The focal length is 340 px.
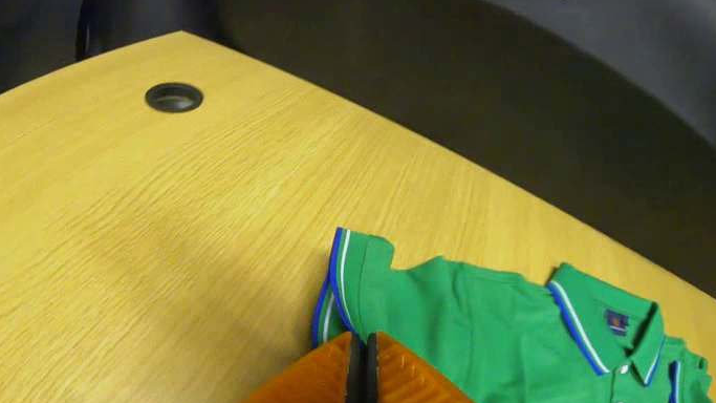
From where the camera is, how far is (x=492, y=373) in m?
0.173

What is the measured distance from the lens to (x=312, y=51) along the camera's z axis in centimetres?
30.2

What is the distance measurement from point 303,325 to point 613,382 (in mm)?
249

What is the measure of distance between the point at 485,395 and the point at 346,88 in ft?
1.041

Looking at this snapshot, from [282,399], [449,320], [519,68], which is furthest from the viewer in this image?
[519,68]

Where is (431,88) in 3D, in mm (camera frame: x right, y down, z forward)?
(69, -120, 294)

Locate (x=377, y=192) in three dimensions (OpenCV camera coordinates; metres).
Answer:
(0.017, -0.008, 0.281)

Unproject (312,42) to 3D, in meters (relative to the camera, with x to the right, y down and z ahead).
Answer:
(-0.045, -0.177, 0.295)

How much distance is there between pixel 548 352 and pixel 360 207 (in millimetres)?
193

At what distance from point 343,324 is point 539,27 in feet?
0.976

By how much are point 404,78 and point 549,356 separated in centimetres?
29.4

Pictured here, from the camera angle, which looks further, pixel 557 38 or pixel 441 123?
pixel 441 123

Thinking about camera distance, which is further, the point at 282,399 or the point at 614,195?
the point at 614,195

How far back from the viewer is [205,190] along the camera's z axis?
224mm

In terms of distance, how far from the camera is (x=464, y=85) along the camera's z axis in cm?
28.2

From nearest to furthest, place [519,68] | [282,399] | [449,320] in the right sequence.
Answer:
[282,399], [449,320], [519,68]

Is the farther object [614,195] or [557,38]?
[614,195]

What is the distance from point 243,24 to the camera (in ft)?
0.983

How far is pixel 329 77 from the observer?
1.035 ft

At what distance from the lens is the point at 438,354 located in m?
0.168

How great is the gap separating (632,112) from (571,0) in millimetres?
136

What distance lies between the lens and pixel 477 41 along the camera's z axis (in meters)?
0.250

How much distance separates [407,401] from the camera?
3.56 inches
